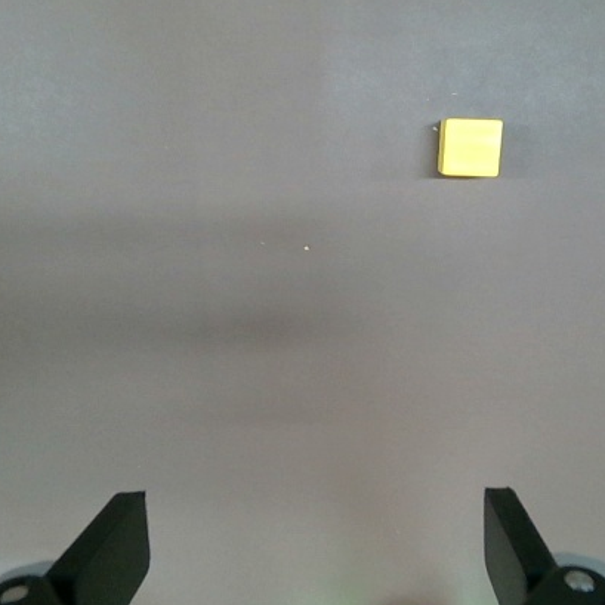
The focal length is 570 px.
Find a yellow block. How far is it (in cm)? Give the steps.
Pixel: (471, 142)
Endpoints: (440, 146), (499, 149)
Apparent size = sqrt((499 - 440)^2 + (149 - 146)^2) = 59 px
Physical size ≈ 5.3 cm
Distance from the camera = focal length * physical size / apparent size = 570 * 5.3 / 59 = 51.2 cm
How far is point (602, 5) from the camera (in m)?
0.515
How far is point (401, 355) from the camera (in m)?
0.612
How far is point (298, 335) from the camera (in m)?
0.612
